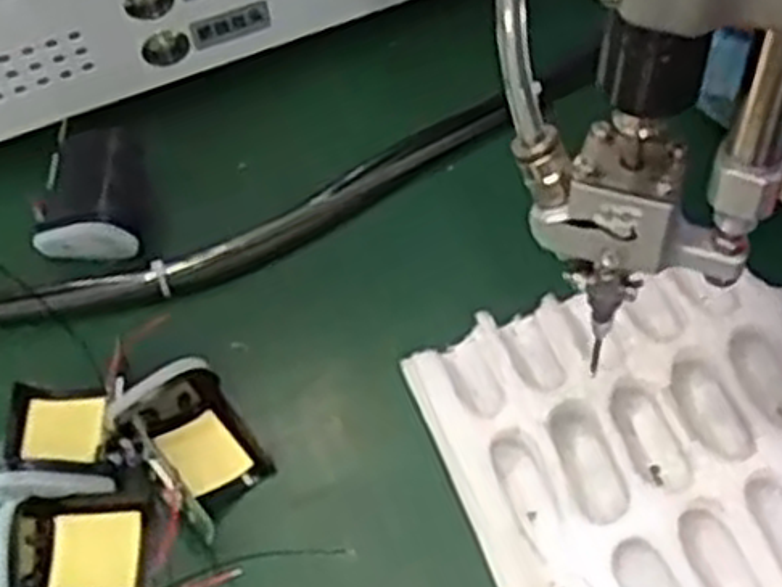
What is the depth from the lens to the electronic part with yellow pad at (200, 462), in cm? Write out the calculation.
Edges: (121, 384), (233, 502)
True size across the view ≈ 5.1 cm
Size in pixels = sqrt((233 - 121)^2 + (502 - 384)^2) = 163 px
Focal length ≈ 1110 px
Distance = focal length * true size / size in pixels = 1110 * 5.1 / 163 = 34.7 cm
